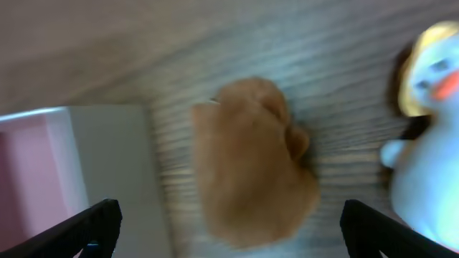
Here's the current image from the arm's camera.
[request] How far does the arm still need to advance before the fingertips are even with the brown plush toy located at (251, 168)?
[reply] The along-axis distance from the fingertips to the brown plush toy located at (251, 168) works out to 3.2 cm.
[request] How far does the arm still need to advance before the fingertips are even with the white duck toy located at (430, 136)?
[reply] The along-axis distance from the fingertips to the white duck toy located at (430, 136) works out to 4.7 cm.
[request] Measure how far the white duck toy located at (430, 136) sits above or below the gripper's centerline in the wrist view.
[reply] The end-effector-frame vertical offset from the gripper line to the white duck toy located at (430, 136) comes out to 1.2 cm up.
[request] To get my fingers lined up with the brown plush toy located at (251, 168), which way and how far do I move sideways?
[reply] Compared with the fingertips, the brown plush toy located at (251, 168) sits off to the side by 1.3 cm to the right.
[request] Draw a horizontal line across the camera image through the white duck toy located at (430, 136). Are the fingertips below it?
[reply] Yes.
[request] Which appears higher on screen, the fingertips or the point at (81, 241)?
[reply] The fingertips are higher in the 2D image.
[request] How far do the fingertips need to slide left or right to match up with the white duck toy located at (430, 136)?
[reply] Lining my fingers up with the white duck toy located at (430, 136) takes a sideways move of 11.6 cm to the right.
